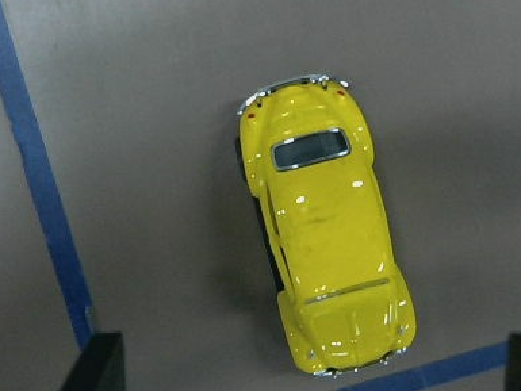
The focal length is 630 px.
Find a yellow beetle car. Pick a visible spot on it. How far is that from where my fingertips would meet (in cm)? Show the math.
Where the fingertips would meet: at (309, 348), depth ~ 16.0 cm
Yellow beetle car: at (303, 145), depth ~ 20.7 cm
Forward = object depth - fingertip depth = 20.7 - 16.0 = 4.7 cm
Right of the fingertips ~ 0.2 cm
Down from the fingertips ~ -5.0 cm
Total distance = sqrt(forward**2 + right**2 + down**2) = sqrt(4.7**2 + 0.2**2 + (-5.0)**2) = 6.9 cm
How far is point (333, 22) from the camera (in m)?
0.227
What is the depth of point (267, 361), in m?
0.239
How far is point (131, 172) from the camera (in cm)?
23.0
